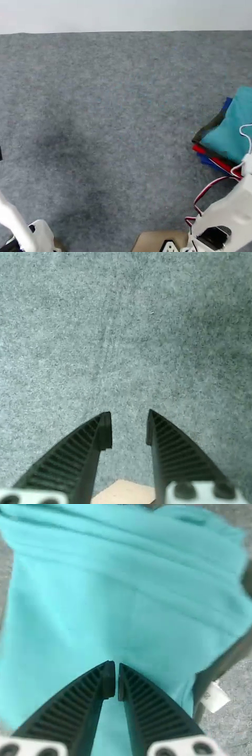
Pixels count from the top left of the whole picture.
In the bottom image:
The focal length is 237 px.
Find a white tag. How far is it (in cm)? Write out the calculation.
Location: (216, 695)
Endpoints: (203, 705), (222, 690)
Apparent span = √((222 - 203)² + (705 - 690)²) = 24 px
Real span ≈ 1.4 cm
Depth = focal length × real span / apparent span = 237 × 1.4 / 24 = 13.8 cm
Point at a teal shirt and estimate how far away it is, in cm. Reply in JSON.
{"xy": [117, 604], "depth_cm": 14.0}
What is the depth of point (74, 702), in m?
0.097
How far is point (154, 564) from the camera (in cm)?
13.5
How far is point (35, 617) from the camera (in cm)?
15.6
